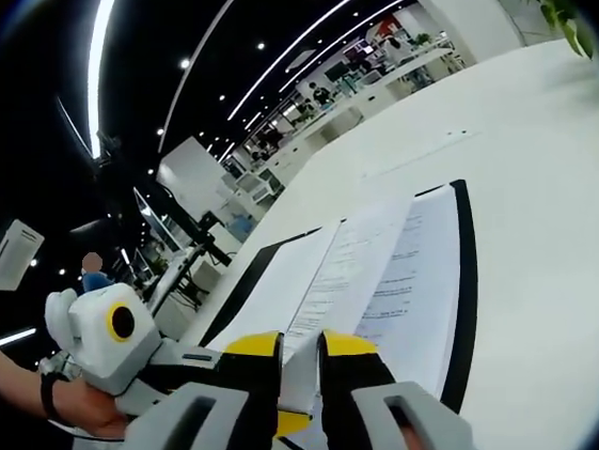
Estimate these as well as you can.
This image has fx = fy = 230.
Is pixel 302,247 located more distant from the camera compared to pixel 203,239? Answer yes or no.
Answer: No
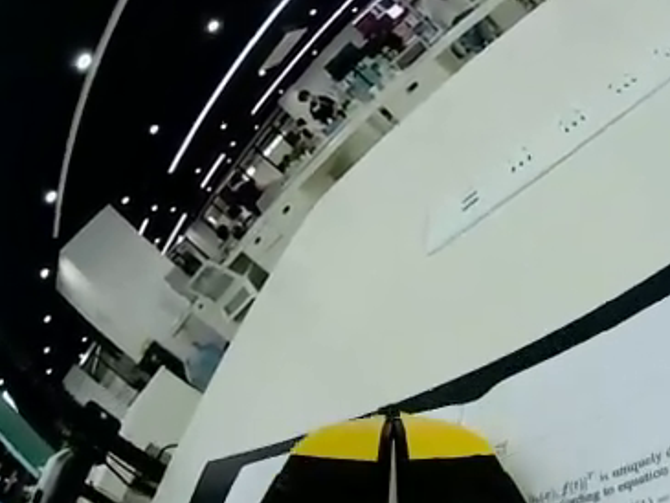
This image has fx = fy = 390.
Is pixel 637,318 located more distant from the camera compared to pixel 312,333? Answer yes or no.
Answer: No
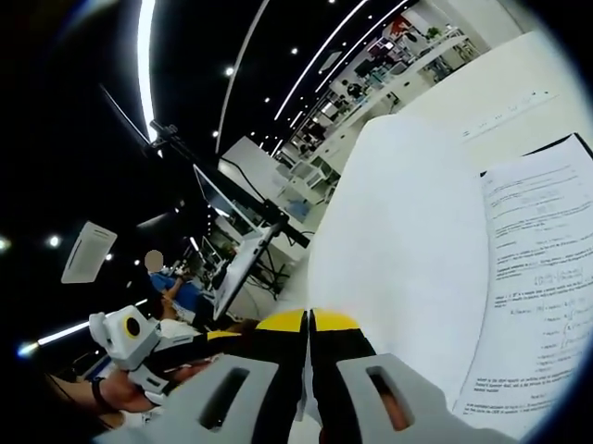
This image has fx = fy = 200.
Is pixel 346,271 located more distant from the camera compared to pixel 461,246? Answer yes or no.
Answer: Yes
